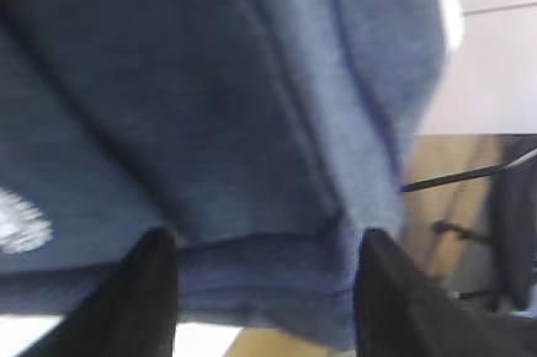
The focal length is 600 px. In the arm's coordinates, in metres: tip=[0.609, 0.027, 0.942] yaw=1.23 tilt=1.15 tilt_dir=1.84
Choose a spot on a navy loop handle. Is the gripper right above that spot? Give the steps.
Navy loop handle: at (256, 268)
Going straight down, the gripper lands at: (206, 287)
Offset right in the picture ≈ 0.006 m
Offset up in the picture ≈ 0.004 m
Picture right, in the arm's axes = (cos(yaw), sin(yaw)) = (cos(1.23), sin(1.23)) = (0.334, 0.942)
Picture up, in the arm's axes = (-sin(yaw), cos(yaw)) = (-0.942, 0.334)
Move = offset right * picture right + offset up * picture up = 0.006 * (0.334, 0.942) + 0.004 * (-0.942, 0.334) = (-0.002, 0.007) m
Target = tip + move = (0.609, 0.027) + (-0.002, 0.007) = (0.607, 0.034) m
Distance to move = sqrt((-0.002)^2 + 0.007^2) = 0.007 m
Lined up (within 0.02 m)? 0.007 < 0.02, so yes
